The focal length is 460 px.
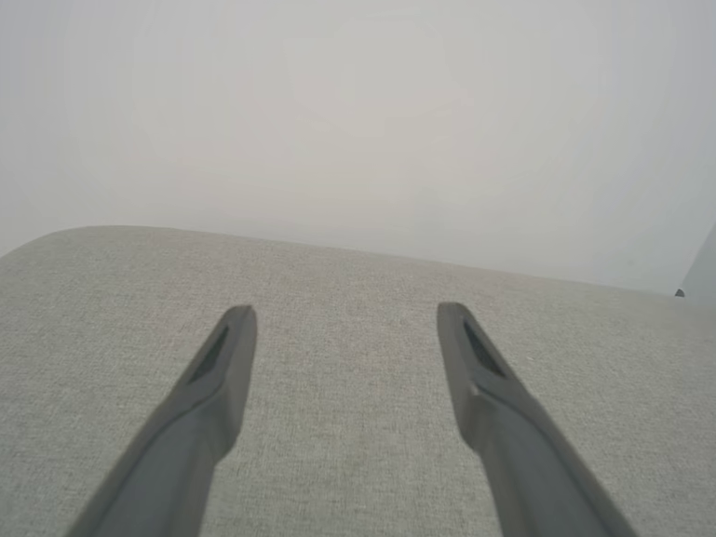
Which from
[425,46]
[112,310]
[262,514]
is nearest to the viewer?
[262,514]

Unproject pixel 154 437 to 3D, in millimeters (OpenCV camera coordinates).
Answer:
(-31, 26, 70)

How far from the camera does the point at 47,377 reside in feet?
0.887

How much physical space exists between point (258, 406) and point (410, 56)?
0.466 m

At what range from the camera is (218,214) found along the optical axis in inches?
26.68

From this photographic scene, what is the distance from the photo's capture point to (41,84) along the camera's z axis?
0.580m

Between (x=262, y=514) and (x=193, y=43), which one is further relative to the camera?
(x=193, y=43)

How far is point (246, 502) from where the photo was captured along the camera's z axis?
21.8 cm

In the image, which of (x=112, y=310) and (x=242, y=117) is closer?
(x=112, y=310)

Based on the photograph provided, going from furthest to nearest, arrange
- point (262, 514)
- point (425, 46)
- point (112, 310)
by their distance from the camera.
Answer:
1. point (425, 46)
2. point (112, 310)
3. point (262, 514)

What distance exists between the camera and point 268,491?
224 mm

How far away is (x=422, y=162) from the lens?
63.0cm

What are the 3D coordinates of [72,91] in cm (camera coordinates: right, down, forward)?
(-38.4, -23.7, 58.5)

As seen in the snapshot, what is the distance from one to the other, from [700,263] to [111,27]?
0.908 meters

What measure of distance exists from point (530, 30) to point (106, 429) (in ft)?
1.922

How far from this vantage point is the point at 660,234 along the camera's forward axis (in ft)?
2.258

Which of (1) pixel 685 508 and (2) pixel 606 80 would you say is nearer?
(1) pixel 685 508

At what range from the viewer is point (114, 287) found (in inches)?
13.99

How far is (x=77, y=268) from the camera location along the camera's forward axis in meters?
0.379

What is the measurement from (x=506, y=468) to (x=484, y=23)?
578mm

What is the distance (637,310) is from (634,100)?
1.104 feet

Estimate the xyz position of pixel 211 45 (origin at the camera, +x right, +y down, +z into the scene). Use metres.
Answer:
(-0.184, -0.281, 0.551)

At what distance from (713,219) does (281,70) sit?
66.5 centimetres
